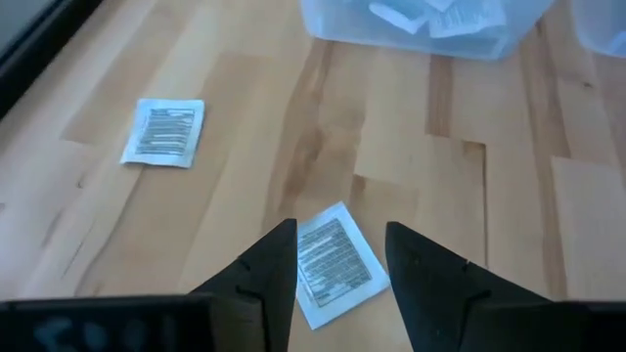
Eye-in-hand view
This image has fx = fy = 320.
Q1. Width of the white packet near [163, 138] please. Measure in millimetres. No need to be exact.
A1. 51 mm

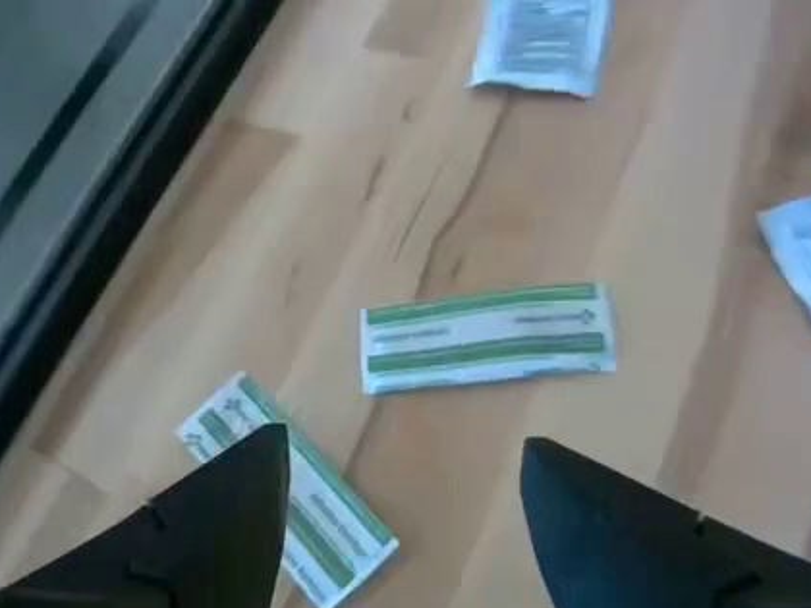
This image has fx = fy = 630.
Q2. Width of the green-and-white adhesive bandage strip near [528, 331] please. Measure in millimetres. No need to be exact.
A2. 33 mm

